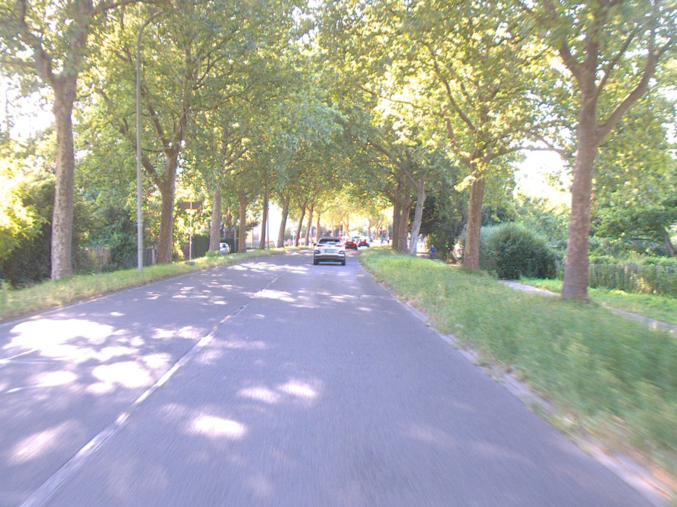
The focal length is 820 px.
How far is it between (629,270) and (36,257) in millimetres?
28696

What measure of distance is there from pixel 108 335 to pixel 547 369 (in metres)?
7.18

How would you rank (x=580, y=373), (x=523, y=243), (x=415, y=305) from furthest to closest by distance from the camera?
(x=523, y=243)
(x=415, y=305)
(x=580, y=373)

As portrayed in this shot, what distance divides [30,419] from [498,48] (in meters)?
19.3

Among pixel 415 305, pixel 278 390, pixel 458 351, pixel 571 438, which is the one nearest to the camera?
pixel 571 438

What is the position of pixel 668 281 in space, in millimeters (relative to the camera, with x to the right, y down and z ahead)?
(14497, 1194, 36389)

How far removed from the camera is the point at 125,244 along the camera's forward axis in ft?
178

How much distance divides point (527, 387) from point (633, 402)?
207 cm

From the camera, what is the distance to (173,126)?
140 feet

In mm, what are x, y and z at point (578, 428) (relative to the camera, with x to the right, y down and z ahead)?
(1876, 1306, 6488)

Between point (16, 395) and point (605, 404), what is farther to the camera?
point (16, 395)

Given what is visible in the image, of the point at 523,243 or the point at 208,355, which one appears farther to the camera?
the point at 523,243

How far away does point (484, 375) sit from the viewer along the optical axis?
9.18 m

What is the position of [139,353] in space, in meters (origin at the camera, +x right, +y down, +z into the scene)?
(-2.56, 1.22, 10.51)

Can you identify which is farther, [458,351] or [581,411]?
[458,351]

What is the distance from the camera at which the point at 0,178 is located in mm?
31419

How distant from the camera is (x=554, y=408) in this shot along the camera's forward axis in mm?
7218

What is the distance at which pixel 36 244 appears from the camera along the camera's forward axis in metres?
36.7

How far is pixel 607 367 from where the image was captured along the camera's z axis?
7068 millimetres

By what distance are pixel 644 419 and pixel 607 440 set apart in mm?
329

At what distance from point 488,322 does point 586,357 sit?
3.08 m

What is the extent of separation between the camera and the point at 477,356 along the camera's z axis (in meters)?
10.5

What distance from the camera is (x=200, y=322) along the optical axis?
14173 mm
